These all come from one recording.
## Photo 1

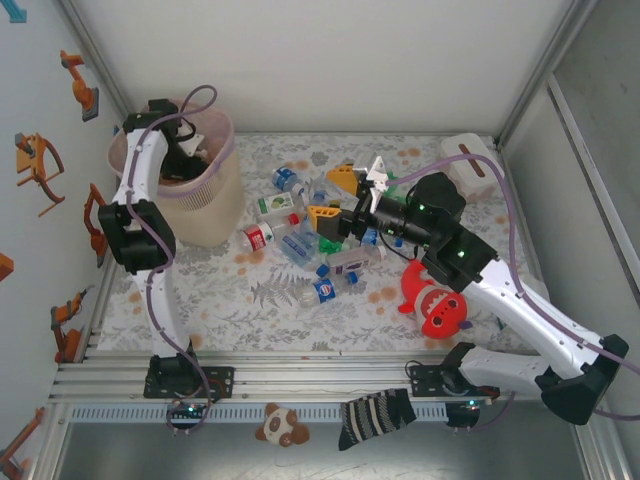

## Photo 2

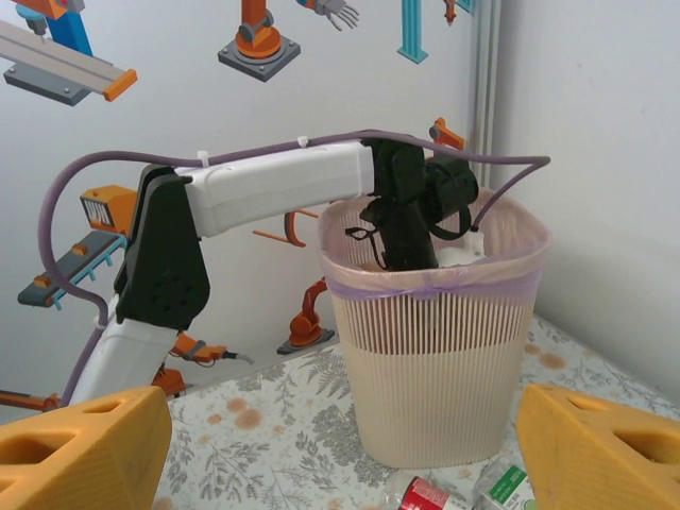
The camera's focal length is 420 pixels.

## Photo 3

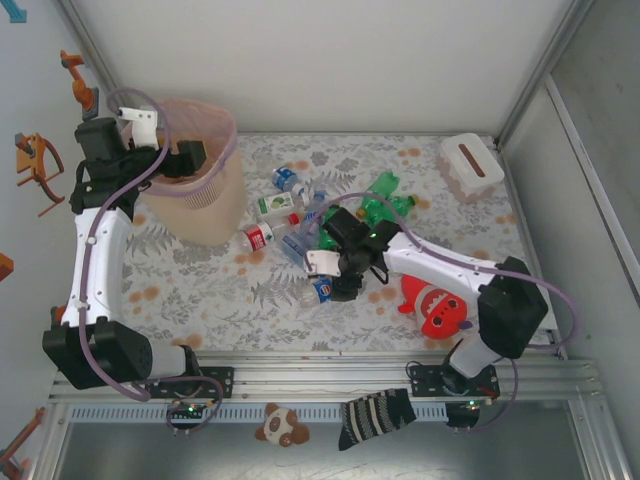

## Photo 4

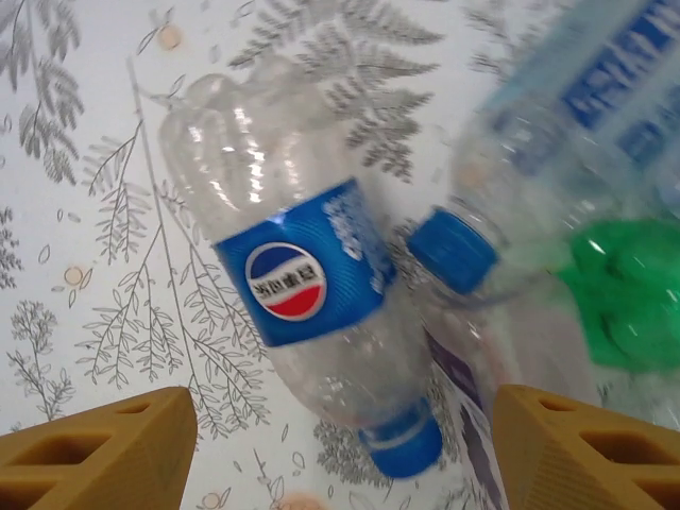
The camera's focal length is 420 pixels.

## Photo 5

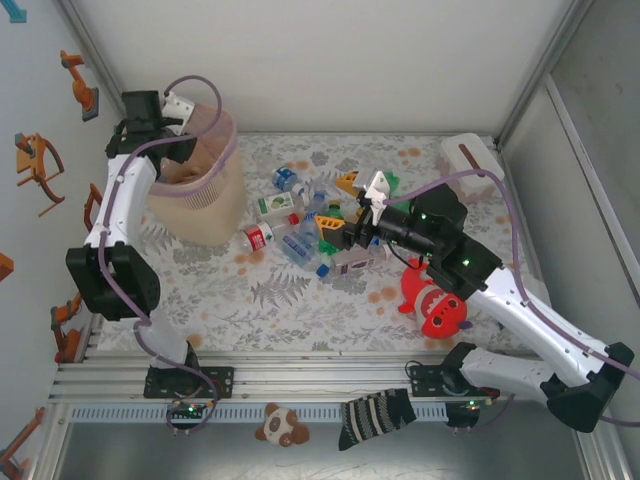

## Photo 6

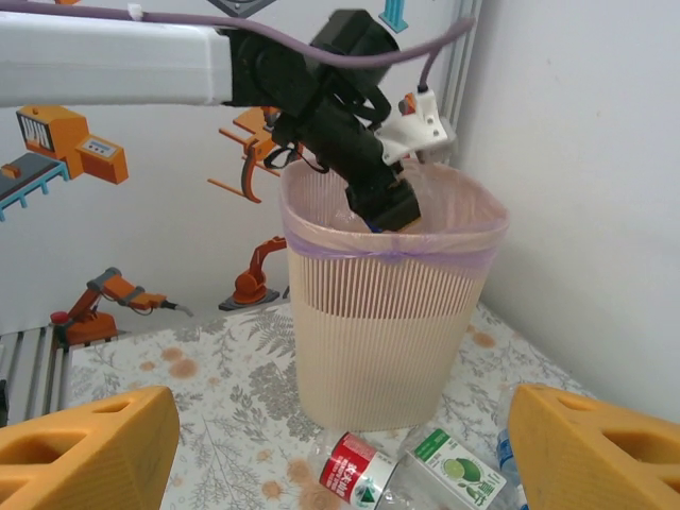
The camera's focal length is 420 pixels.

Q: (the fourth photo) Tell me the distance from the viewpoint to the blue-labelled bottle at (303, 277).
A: 5.1 inches.
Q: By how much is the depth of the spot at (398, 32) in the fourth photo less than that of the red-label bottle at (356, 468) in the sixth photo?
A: 10.0 inches.
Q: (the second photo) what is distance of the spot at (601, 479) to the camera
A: 2.6 inches.
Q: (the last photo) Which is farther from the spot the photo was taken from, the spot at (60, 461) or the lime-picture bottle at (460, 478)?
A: The lime-picture bottle at (460, 478).
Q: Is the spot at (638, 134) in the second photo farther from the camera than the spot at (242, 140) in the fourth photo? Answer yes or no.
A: Yes.
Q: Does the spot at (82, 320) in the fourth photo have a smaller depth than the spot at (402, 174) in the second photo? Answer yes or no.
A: Yes.
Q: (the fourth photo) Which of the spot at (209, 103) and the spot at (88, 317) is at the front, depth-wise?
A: The spot at (209, 103).
